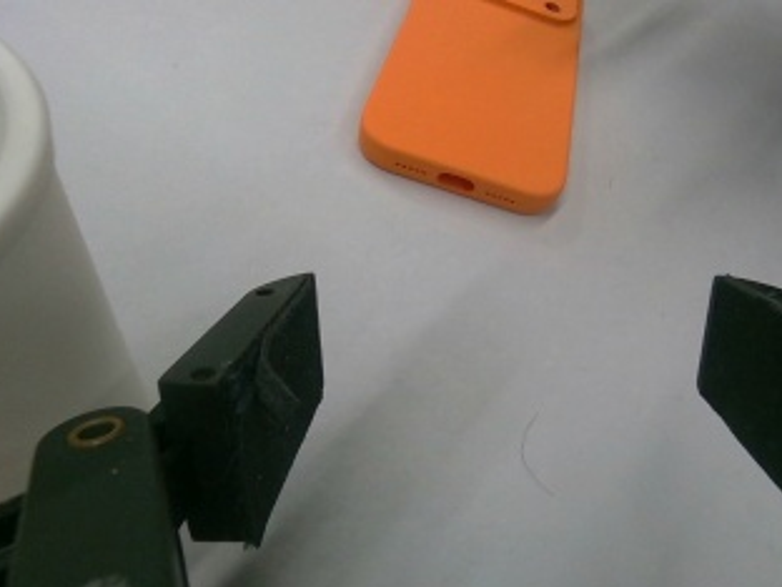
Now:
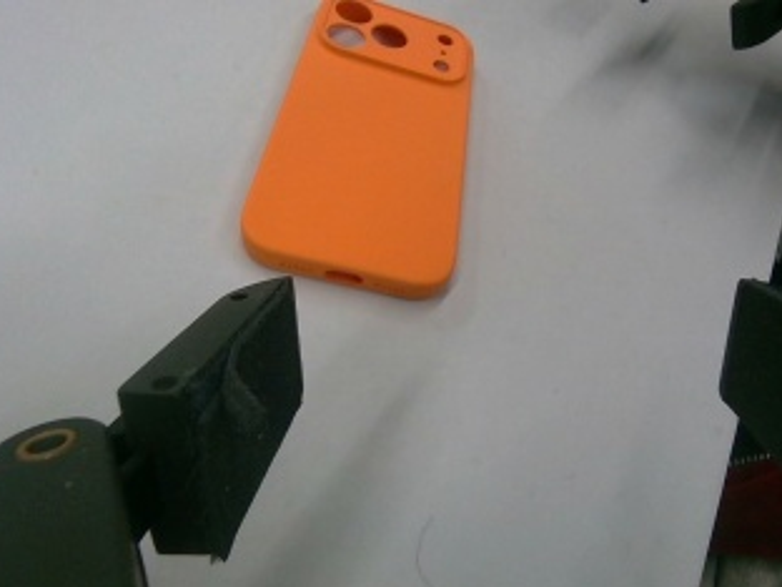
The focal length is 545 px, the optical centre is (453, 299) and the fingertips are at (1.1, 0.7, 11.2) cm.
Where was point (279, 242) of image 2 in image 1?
[397, 140]
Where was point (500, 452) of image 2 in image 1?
[605, 365]
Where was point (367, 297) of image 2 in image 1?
[477, 206]
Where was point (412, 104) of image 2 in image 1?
[525, 37]
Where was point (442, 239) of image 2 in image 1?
[554, 156]
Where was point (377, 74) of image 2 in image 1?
[492, 8]
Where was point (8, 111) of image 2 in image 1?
[154, 14]
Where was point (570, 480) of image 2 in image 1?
[677, 402]
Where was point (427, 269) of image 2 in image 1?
[539, 181]
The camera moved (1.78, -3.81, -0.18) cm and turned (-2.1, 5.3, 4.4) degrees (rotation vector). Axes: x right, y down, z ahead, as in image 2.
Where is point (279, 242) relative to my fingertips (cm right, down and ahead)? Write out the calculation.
Match in image 1: (397, 140)
Lens distortion: small
Corrected for the turn = (397, 140) rotated by (2.1, -5.3, -4.4) degrees = (331, 122)
Parallax in y = 122 − 242 = -120 px
Pixels from centre = 122 − 299 = -177 px
Depth = (focal length × move down − pixels from centre × move ahead) / parallax = (545 × (-3.81) − (-177) × (-0.18)) / (-120) = (-2076.45 − 31.86) / (-120) = -2108.31 / (-120) = 17.6 cm
Right of the camera = (x − centre x) × depth / focal length = (279 − 453) × 17.6 / 545 = -5.6 cm
Down from the camera = (y − centre y) × depth / focal length = (242 − 299) × 17.6 / 545 = -1.8 cm
Offset = (right, down, depth) − fingertips = (-5.6, -1.8, 17.6) − (1.1, 0.7, 11.2) = (-6.7, -2.5, 6.4) cm
Between the fingers? no
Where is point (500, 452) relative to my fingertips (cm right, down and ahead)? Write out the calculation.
Match in image 1: (605, 365)
Lens distortion: small
Corrected for the turn = (605, 365) rotated by (2.1, -5.3, -4.4) degrees = (555, 334)
Parallax in y = 334 − 452 = -118 px
Pixels from centre = 334 − 299 = 35 px
Depth = (focal length × move down − pixels from centre × move ahead) / parallax = (545 × (-3.81) − 35 × (-0.18)) / (-118) = (-2076.45 − (-6.3)) / (-118) = -2070.15 / (-118) = 17.5 cm
Right of the camera = (x − centre x) × depth / focal length = (500 − 453) × 17.5 / 545 = 1.5 cm
Down from the camera = (y − centre y) × depth / focal length = (452 − 299) × 17.5 / 545 = 4.9 cm
Offset = (right, down, depth) − fingertips = (1.5, 4.9, 17.5) − (1.1, 0.7, 11.2) = (0.4, 4.2, 6.3) cm
Between the fingers? no
